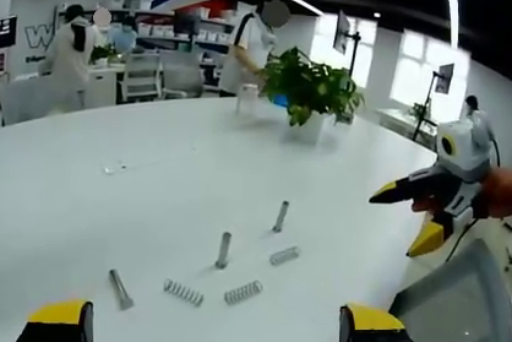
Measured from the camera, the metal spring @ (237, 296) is 31.3 centimetres away.
